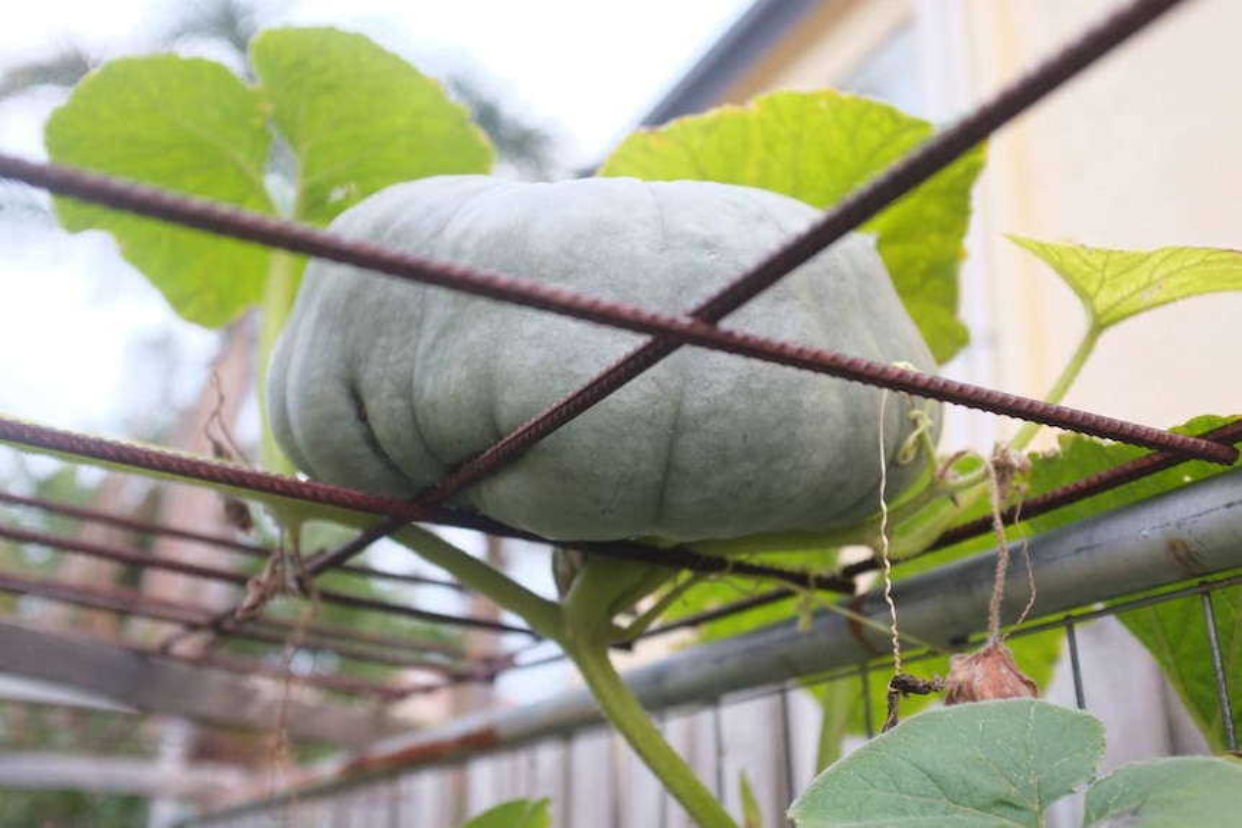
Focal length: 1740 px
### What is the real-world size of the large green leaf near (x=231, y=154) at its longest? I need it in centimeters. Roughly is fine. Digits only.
18

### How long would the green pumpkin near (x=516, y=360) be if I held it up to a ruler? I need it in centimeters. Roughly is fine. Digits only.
22

